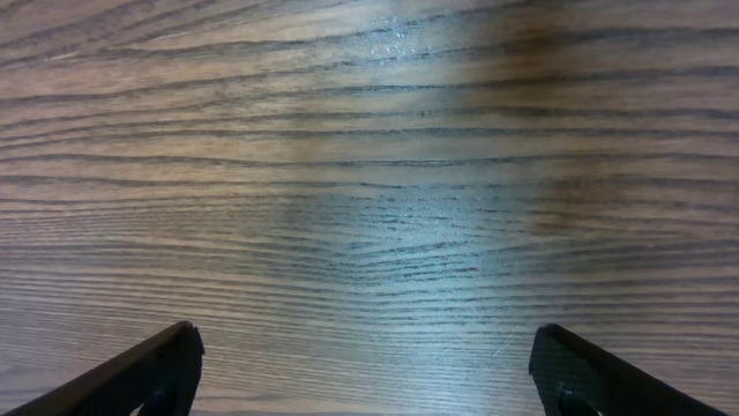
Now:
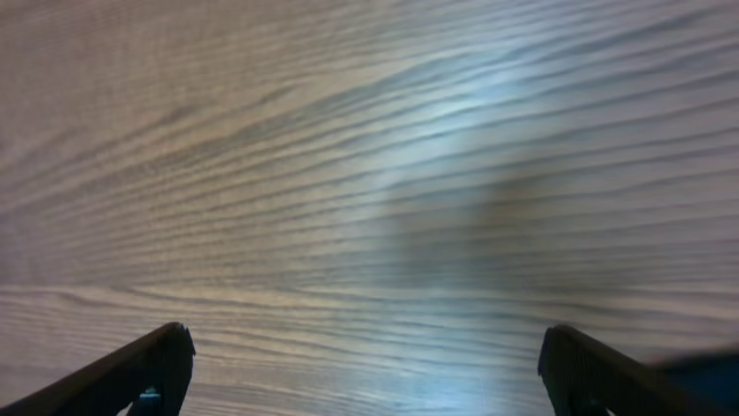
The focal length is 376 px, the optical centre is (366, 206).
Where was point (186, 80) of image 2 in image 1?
out of view
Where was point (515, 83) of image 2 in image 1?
out of view
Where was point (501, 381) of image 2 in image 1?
[546, 187]
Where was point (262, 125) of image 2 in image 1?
out of view
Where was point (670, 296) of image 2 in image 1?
out of view
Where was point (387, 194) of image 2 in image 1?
out of view
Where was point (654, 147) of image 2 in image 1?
out of view
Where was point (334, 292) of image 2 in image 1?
[209, 43]
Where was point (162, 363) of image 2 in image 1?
on the gripper
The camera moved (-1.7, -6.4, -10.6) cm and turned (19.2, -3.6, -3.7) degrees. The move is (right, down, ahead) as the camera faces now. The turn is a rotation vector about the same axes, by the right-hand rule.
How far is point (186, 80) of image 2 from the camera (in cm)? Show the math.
In image 1: out of view, so can't triangulate
Estimated depth ≈ 23.6 cm
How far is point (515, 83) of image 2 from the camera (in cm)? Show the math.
In image 1: out of view, so can't triangulate
Estimated depth ≈ 18.1 cm
